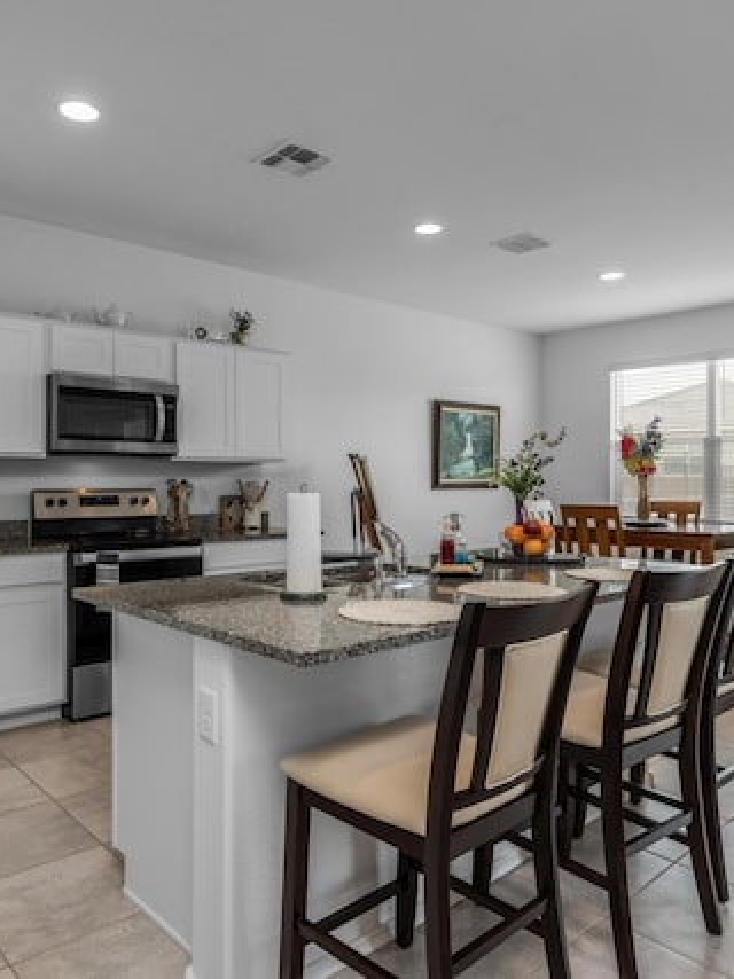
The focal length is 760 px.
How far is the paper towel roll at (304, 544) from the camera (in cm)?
206.4
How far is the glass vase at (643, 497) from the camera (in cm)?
545.3
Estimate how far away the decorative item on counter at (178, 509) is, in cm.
471.9
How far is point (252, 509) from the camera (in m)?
5.004
